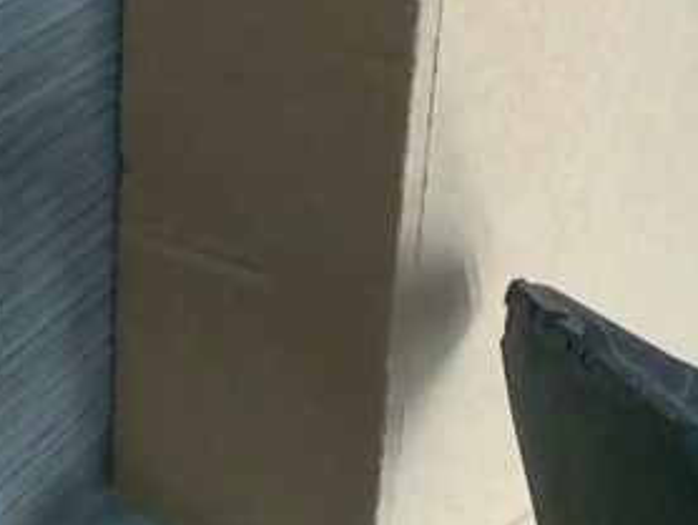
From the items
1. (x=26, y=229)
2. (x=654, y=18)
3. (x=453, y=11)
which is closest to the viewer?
(x=453, y=11)

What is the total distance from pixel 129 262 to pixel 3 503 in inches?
1.82

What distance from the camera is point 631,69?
0.193 m

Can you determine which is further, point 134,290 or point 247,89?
point 134,290

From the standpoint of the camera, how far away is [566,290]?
190mm

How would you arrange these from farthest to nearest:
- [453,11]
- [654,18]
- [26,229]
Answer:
[654,18]
[26,229]
[453,11]

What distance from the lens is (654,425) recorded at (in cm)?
9.7

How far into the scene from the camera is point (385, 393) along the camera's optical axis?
144 millimetres

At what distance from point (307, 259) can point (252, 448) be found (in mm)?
35

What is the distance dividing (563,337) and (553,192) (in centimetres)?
5.9

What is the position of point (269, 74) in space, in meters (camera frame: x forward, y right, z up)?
(0.144, -0.012, 0.028)

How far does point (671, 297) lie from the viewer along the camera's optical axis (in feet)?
0.794

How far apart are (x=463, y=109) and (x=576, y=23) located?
0.038 m

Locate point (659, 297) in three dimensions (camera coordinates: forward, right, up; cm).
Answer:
(23.5, 7.1, -0.8)

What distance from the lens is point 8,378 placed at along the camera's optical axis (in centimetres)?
16.3

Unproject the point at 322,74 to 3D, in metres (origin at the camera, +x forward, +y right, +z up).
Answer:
(0.139, -0.004, 0.027)

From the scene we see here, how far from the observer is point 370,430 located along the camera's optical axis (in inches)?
5.76

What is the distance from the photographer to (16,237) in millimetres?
157

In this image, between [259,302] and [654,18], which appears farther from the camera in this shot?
[654,18]

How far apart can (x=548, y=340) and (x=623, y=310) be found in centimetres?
9.6

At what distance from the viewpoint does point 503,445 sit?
0.182 meters
